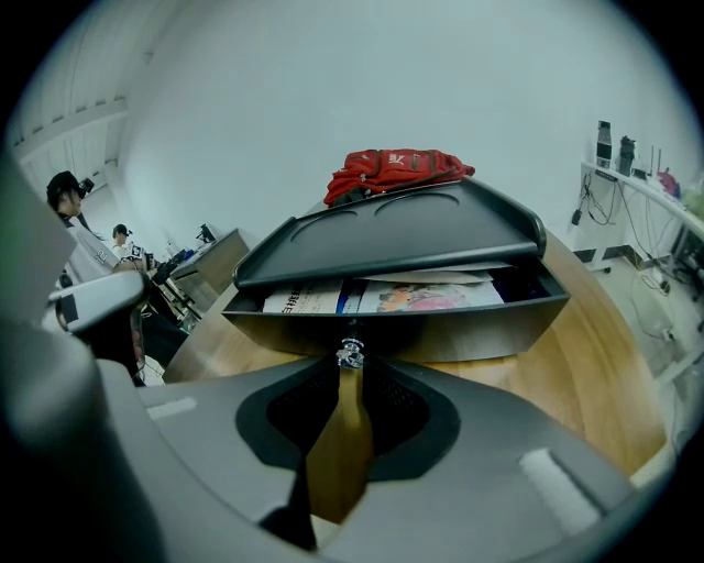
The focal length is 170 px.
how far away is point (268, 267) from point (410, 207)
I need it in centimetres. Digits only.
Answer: 15.0
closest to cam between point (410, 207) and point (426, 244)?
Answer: point (426, 244)
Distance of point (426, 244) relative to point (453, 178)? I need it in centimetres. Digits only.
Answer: 50.7
